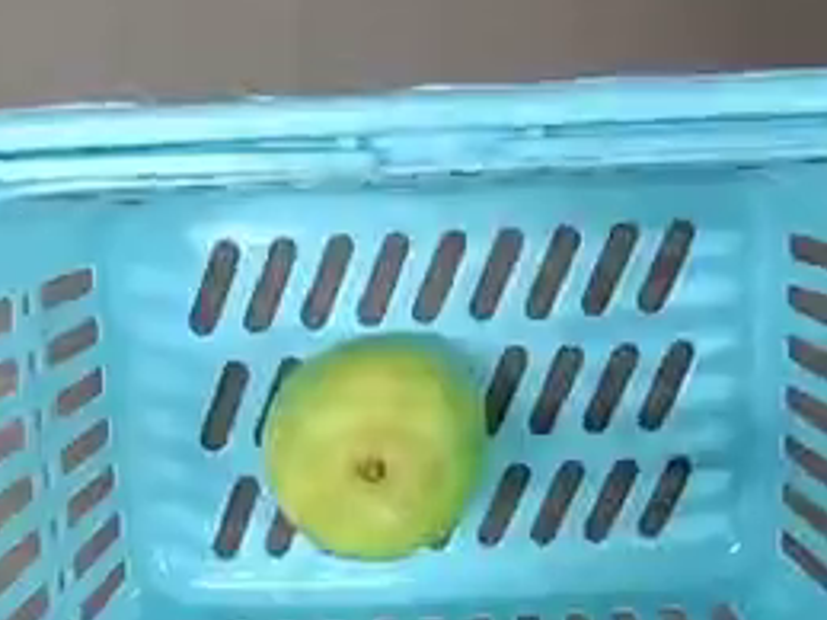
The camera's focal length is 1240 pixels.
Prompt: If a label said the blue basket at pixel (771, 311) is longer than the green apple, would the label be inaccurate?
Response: No.

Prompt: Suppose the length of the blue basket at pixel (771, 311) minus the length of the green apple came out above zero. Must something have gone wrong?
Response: No.

